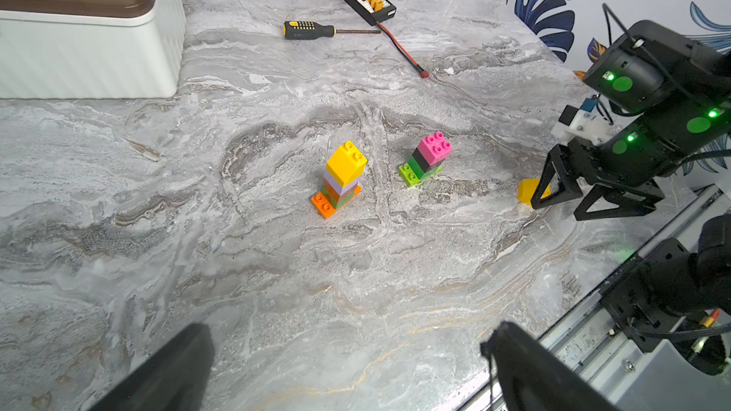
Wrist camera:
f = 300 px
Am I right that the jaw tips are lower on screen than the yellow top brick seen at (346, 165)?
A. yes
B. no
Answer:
A.
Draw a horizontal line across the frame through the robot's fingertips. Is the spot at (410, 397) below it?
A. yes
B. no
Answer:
A.
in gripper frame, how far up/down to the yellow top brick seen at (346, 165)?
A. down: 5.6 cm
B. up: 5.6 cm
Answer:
A.
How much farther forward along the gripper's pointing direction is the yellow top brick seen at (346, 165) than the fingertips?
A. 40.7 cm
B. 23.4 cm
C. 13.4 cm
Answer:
B.
